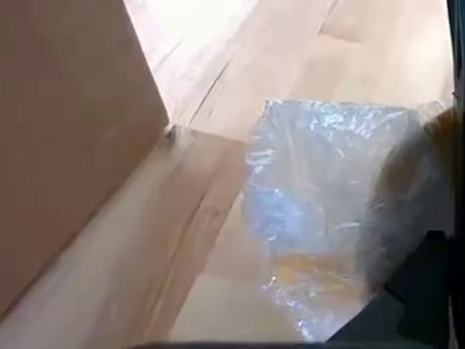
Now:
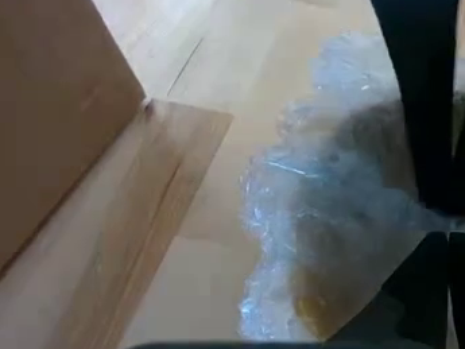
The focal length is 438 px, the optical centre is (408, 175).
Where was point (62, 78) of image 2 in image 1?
[94, 101]
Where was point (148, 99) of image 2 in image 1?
[171, 125]
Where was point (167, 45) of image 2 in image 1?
[191, 69]
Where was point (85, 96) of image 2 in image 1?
[113, 120]
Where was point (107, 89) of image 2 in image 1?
[134, 113]
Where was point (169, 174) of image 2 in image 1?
[192, 205]
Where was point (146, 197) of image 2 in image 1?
[168, 229]
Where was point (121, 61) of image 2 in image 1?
[151, 85]
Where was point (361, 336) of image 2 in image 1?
on the gripper
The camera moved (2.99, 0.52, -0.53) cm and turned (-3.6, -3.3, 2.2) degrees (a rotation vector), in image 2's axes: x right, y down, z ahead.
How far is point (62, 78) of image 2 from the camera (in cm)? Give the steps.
Same point in image 1: (94, 101)
Lens distortion: too large to triangulate
Depth ~ 18.4 cm
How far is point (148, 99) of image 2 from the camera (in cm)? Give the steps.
Same point in image 1: (171, 125)
Lens distortion: small
Without the rotation = (171, 125) rotated by (3.6, 3.3, -2.2) degrees = (199, 107)
Parallax in x = 199 - 148 = 51 px
Pixels from centre = 199 - 408 = -209 px
Depth = (focal length * move right - pixels from centre * move ahead) / parallax = (438 * 2.99 - (-209) * (-0.53)) / 51 = (1309.62 - 110.77) / 51 = 1198.85 / 51 = 23.5 cm
